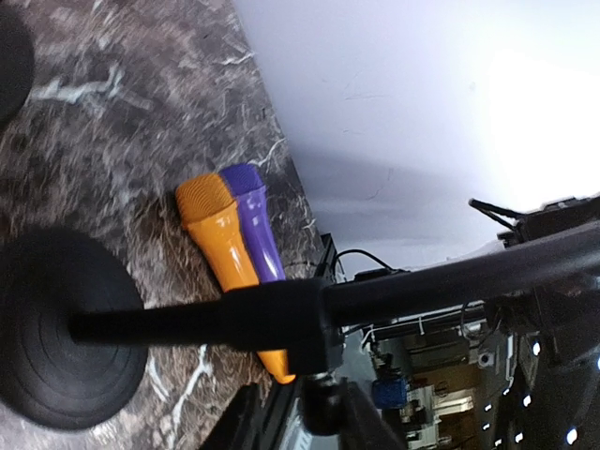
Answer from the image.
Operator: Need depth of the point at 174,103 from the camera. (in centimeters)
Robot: 29.0
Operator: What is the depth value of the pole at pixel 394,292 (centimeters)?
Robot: 7.9
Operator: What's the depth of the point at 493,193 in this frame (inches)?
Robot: 24.1
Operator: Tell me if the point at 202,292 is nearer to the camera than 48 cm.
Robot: yes
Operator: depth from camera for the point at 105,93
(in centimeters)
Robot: 20.4
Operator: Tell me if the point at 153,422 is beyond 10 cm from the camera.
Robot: yes
